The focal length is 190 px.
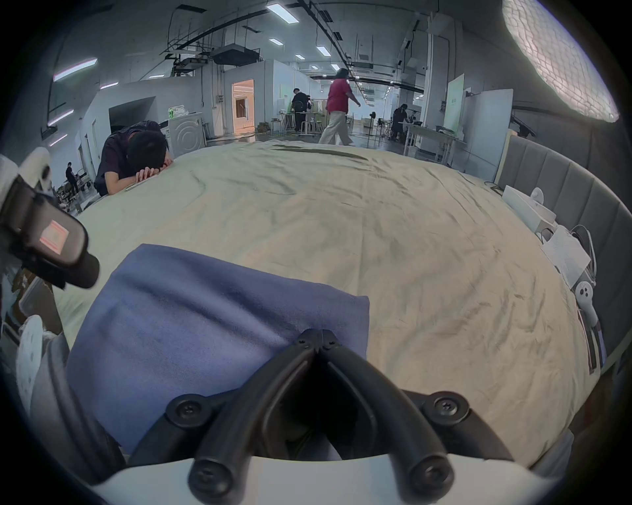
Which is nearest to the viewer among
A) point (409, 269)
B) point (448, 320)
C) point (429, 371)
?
point (429, 371)

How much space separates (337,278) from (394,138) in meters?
6.749

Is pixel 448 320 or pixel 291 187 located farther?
pixel 291 187

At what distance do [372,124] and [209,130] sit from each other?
236.00 inches

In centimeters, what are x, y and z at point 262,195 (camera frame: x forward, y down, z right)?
(32.4, -10.4, -9.7)

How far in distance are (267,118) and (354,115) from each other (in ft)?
10.278

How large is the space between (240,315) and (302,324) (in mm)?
40

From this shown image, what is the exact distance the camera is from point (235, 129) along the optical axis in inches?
232.33

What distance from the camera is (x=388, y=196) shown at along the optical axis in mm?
353

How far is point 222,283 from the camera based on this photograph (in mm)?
116

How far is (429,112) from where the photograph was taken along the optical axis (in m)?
3.726

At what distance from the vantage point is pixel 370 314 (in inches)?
6.02

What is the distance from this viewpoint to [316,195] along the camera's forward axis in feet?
1.079

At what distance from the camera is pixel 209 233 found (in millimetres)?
231

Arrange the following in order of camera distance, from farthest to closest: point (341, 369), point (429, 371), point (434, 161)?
point (434, 161)
point (429, 371)
point (341, 369)

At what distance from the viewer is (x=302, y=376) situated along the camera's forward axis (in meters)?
0.071

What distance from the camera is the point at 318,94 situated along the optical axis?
201.40 inches

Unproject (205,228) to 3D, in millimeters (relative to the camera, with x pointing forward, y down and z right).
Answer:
(239, -34, -158)

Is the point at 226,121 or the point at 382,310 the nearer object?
the point at 382,310

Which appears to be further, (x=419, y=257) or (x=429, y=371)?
(x=419, y=257)

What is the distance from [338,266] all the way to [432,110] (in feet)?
20.660

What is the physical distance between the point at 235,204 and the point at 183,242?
11.5 cm

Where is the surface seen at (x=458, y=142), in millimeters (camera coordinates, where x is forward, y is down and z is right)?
(2596, -2219, 2863)
